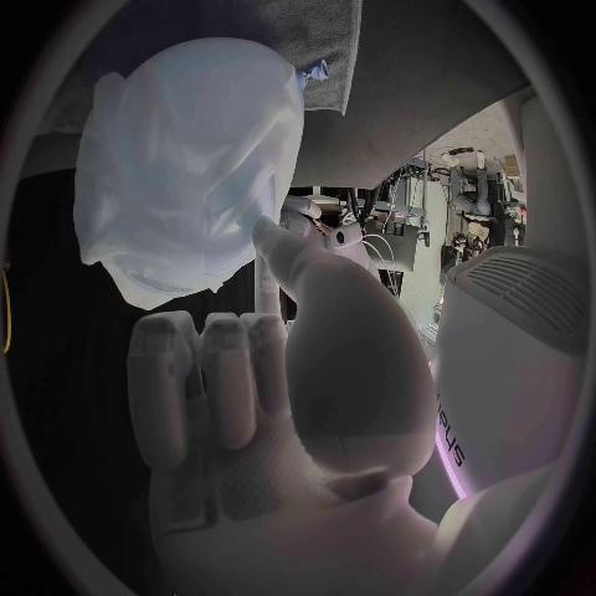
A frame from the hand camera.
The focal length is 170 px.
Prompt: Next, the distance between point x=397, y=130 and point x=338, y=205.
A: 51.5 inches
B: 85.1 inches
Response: A: 51.5 inches

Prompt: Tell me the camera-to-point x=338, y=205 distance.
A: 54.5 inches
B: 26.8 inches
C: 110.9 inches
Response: A: 54.5 inches

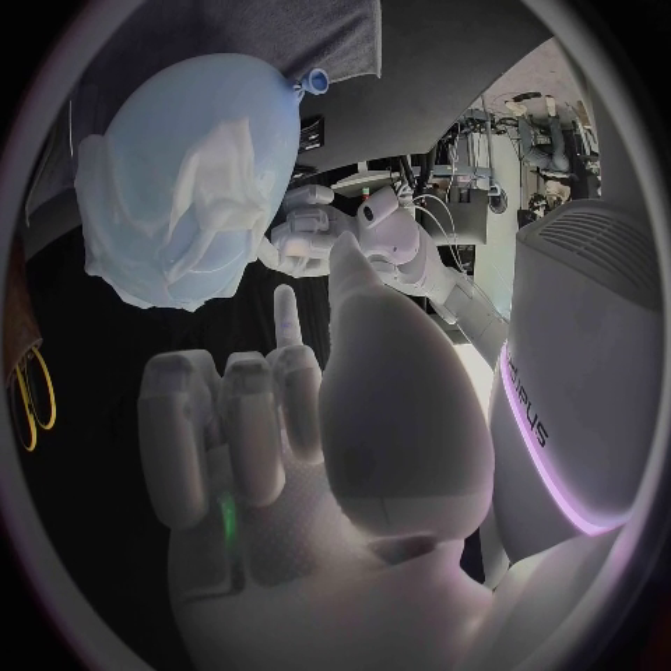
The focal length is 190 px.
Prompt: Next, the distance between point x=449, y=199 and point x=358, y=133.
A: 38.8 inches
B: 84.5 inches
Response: A: 38.8 inches

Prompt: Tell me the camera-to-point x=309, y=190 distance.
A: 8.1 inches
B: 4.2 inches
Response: A: 8.1 inches

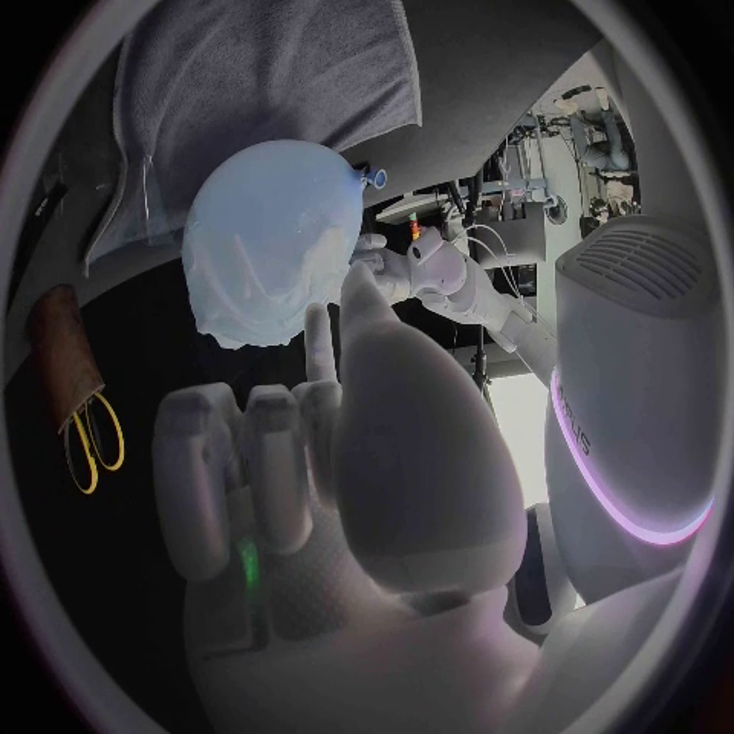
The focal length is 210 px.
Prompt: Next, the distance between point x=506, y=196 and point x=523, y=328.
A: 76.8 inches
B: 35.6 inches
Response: B: 35.6 inches

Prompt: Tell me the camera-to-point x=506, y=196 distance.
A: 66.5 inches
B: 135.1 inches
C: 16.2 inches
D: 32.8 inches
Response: D: 32.8 inches

